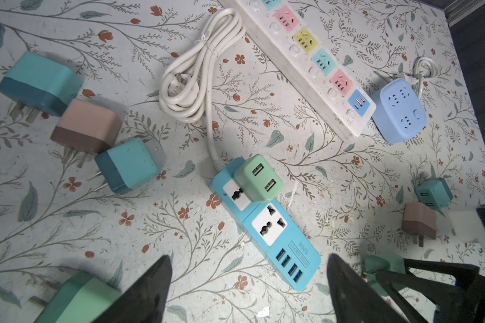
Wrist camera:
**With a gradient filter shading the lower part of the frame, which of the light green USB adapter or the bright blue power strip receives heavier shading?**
The bright blue power strip

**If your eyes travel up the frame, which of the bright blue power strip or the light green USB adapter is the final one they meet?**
The light green USB adapter

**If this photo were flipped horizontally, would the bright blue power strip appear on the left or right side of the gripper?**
Left

